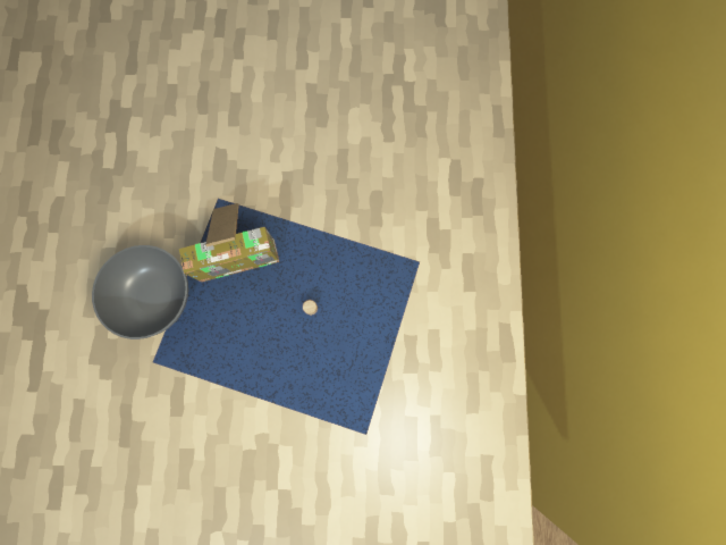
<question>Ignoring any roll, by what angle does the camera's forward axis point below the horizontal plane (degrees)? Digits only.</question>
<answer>79</answer>
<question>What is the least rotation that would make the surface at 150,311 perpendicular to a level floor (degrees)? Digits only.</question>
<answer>86</answer>
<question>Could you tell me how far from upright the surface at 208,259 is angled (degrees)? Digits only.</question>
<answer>89</answer>
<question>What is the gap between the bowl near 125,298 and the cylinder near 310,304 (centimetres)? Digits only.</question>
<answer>17</answer>
